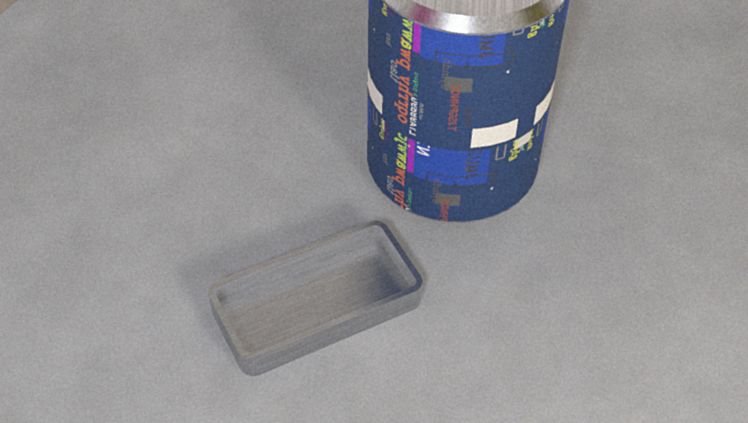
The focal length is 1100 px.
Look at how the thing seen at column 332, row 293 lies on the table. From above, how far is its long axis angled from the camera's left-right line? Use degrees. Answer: 27
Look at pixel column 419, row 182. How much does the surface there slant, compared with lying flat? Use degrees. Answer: 90
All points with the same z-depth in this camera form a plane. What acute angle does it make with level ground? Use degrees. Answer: 40
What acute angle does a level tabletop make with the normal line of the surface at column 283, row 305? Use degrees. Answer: 90
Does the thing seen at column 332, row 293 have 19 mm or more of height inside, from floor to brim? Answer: no
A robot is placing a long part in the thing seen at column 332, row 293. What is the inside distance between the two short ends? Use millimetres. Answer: 71
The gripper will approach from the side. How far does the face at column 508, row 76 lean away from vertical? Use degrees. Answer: 0
